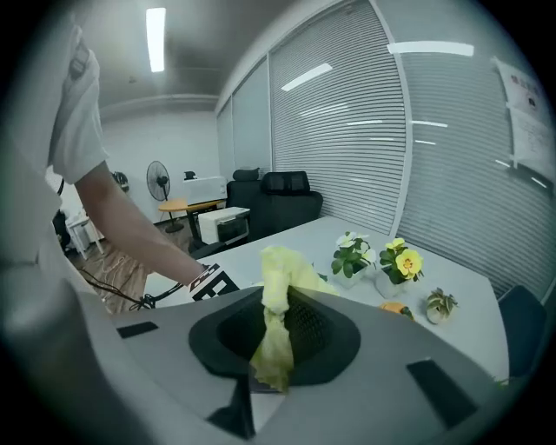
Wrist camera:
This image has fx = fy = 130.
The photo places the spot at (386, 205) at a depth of 57 cm.
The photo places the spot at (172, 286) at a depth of 31 cm.
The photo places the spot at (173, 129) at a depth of 214 cm.
